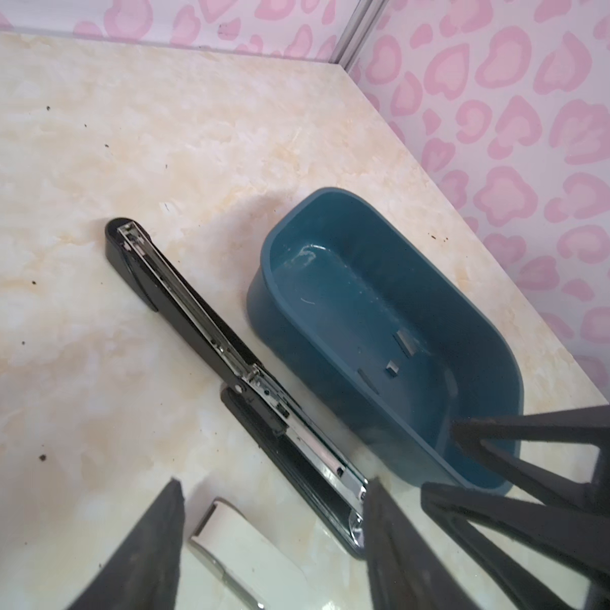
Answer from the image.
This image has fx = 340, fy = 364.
What is the depth gap between the gripper fingertips and the cream mini stapler at (244, 540), along the approach direction only, in inches? Digits only.
1.9

The cream mini stapler at (244, 540) is to the right of the end effector, true? (Y/N)
N.

For the cream mini stapler at (244, 540), give the up-or-down offset from the gripper's boresight in the wrist image. Answer in inches.
3.9 down

